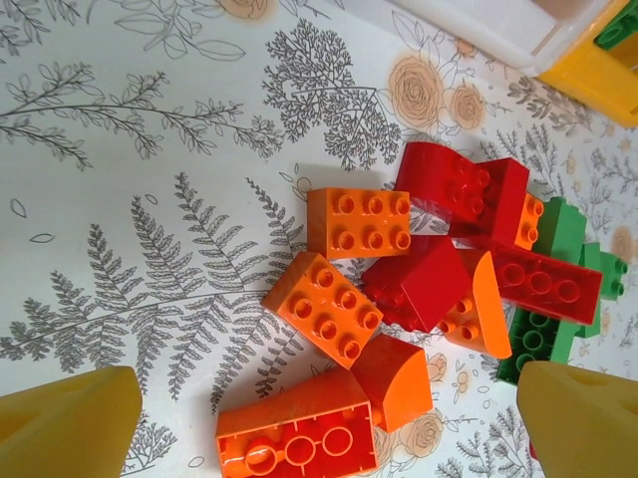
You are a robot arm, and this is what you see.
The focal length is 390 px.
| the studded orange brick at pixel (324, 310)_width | 31 millimeters |
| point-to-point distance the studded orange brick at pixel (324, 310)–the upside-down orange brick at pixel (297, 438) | 56 millimeters |
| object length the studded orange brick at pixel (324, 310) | 51 millimeters |
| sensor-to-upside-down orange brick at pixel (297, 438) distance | 165 millimeters |
